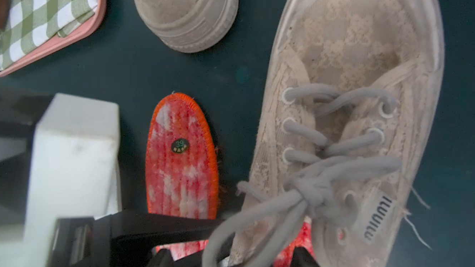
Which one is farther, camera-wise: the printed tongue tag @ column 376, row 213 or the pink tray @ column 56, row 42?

the pink tray

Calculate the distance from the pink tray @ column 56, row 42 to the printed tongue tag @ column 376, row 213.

33 centimeters

